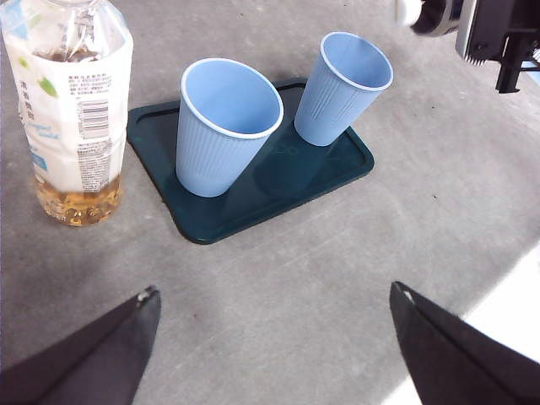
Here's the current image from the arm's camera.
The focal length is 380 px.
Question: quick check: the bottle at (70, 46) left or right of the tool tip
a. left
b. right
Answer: a

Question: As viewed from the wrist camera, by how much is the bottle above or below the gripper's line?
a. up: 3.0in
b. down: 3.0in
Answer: a

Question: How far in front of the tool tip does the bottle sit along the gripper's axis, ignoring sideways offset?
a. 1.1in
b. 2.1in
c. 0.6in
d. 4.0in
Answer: d

